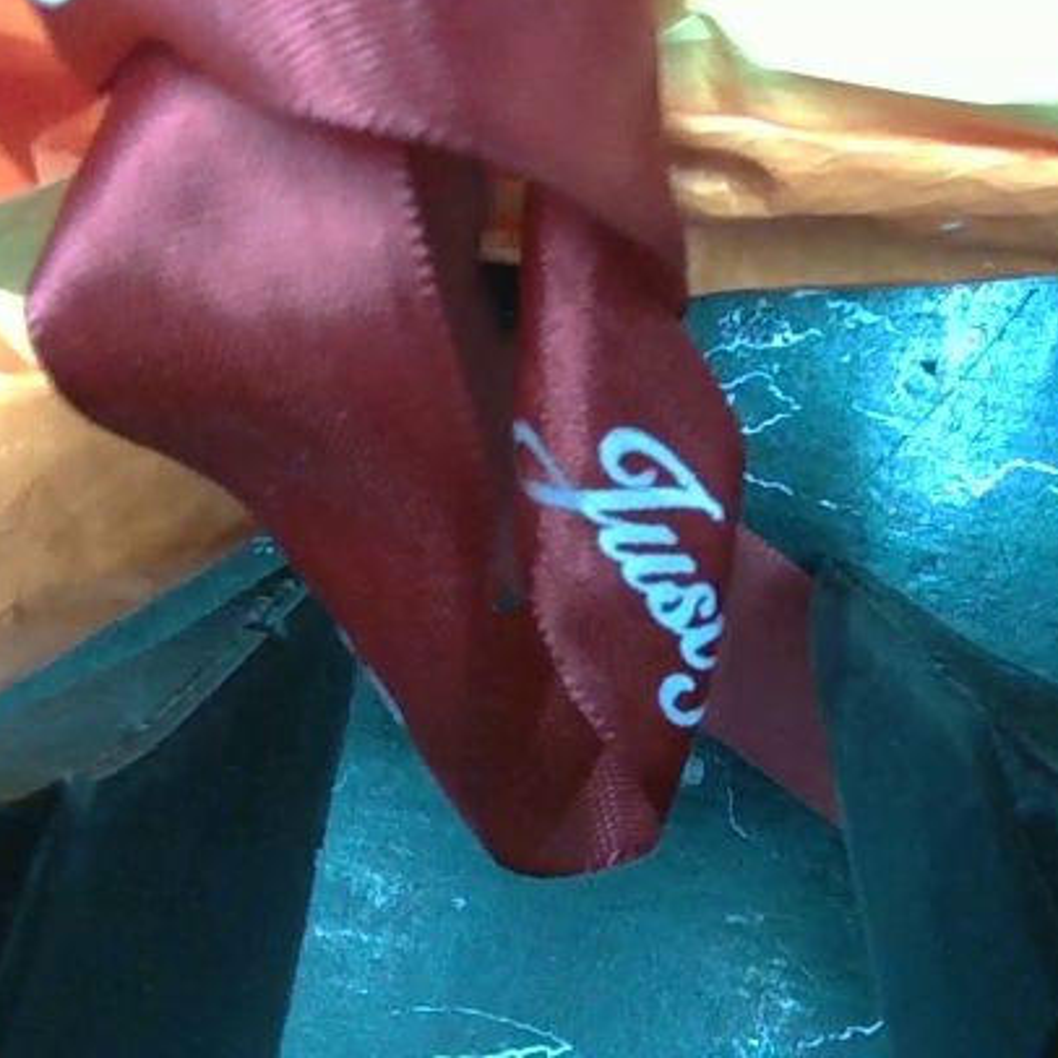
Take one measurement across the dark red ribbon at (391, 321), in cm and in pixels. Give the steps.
Actual size ≈ 4.1 cm
Edges: (67, 395), (682, 255)
Size in the image = √((682 − 67)² + (395 − 255)²) = 631 px
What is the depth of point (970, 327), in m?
0.148
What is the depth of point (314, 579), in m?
0.082
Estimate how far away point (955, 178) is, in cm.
9.1
